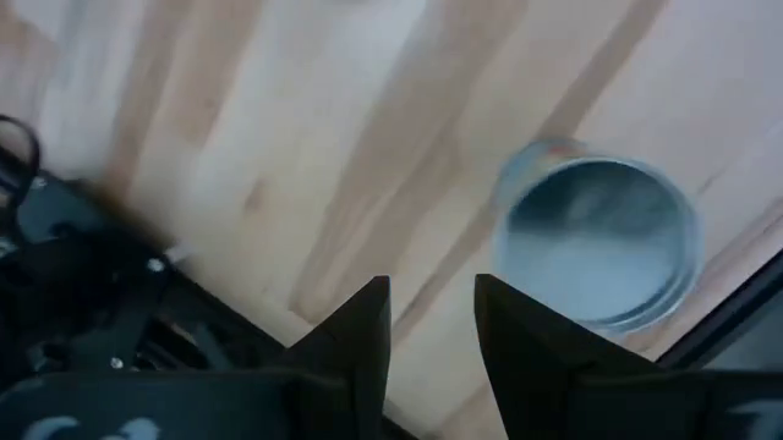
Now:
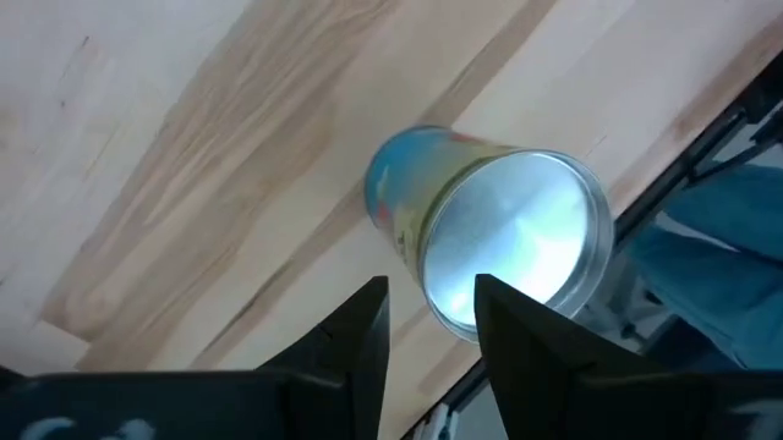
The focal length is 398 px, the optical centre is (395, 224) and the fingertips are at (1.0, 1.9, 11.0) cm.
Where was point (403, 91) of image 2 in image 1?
[512, 121]
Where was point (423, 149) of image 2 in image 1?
[526, 164]
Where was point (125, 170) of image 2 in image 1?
[324, 210]
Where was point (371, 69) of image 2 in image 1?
[481, 109]
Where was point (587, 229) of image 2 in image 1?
[673, 230]
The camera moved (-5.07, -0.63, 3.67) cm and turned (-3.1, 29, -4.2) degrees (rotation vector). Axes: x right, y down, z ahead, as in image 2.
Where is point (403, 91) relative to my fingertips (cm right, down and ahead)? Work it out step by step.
Match in image 1: (512, 121)
Lens distortion: small
With the camera's turn undone = (512, 121) rotated by (3.1, -29, 4.2) degrees = (314, 101)
Shift in x = 314 - 403 = -89 px
Pixels from centre = 314 - 395 = -81 px
Depth = (focal length * move right - pixels from centre * move ahead) / shift = (398 * (-5.07) - (-81) * 3.67) / (-89) = (-2017.86 - (-297.27)) / (-89) = -1720.59 / (-89) = 19.3 cm
Right of the camera = (x - centre x) * depth / focal length = (403 - 395) * 19.3 / 398 = 0.4 cm
Down from the camera = (y - centre y) * depth / focal length = (91 - 224) * 19.3 / 398 = -6.4 cm
From the fingertips = (right, down, depth) - fingertips = (0.4, -6.4, 19.3) - (1.0, 1.9, 11.0) = (-0.6, -8.3, 8.3) cm
Between the fingers? no
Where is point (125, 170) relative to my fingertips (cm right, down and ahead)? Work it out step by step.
Match in image 1: (324, 210)
Lens distortion: too large to triangulate
Estimated depth ~ 17.9 cm
Right of the camera ~ -12.3 cm
Down from the camera ~ -2.4 cm
From the fingertips = (right, down, depth) - fingertips = (-12.3, -2.4, 17.9) - (1.0, 1.9, 11.0) = (-13.3, -4.3, 6.9) cm
Between the fingers? no
